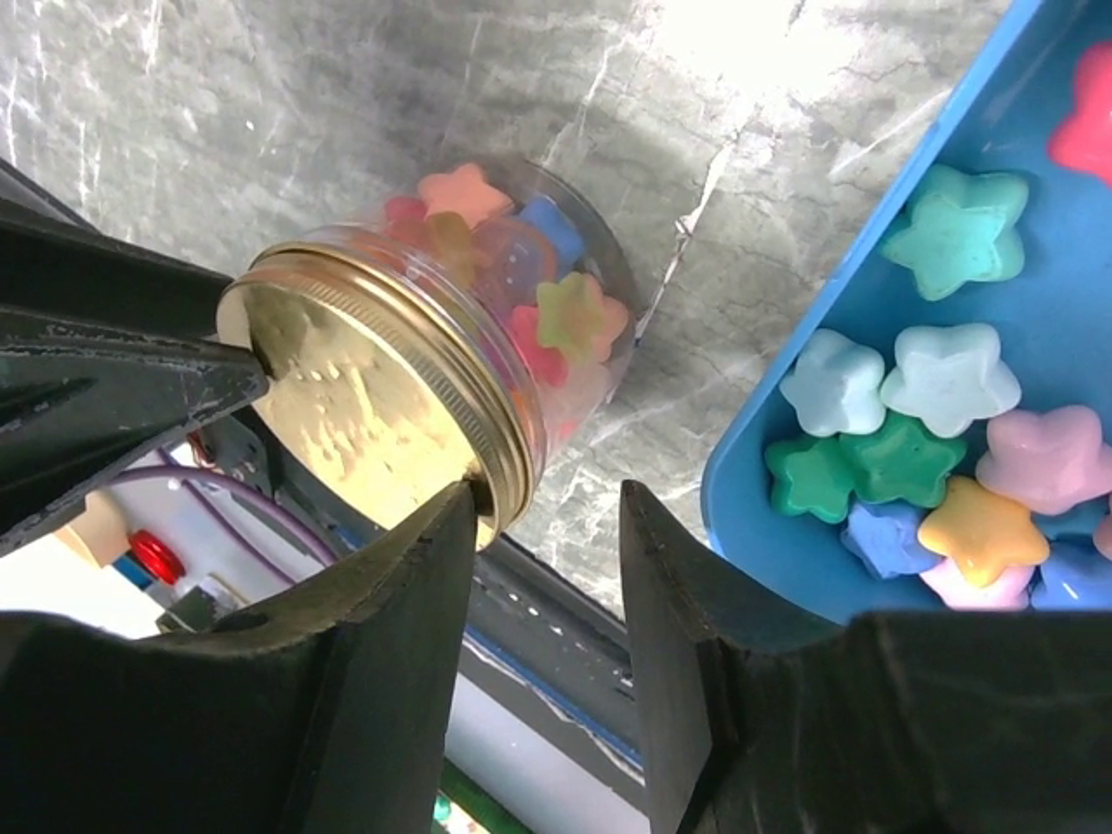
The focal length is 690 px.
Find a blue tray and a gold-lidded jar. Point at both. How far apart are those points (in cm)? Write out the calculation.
Blue tray: at (1052, 313), depth ~ 12.3 cm
Gold-lidded jar: at (407, 391), depth ~ 13.6 cm
Difference across the image ~ 12.1 cm
Depth difference = 13.6 - 12.3 = 1.3 cm
Distance = sqrt(difference across the image**2 + depth difference**2) = sqrt(12.1**2 + 1.3**2) = 12.2 cm
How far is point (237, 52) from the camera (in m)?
0.209
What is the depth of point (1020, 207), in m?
0.108
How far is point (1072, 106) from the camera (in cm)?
10.3
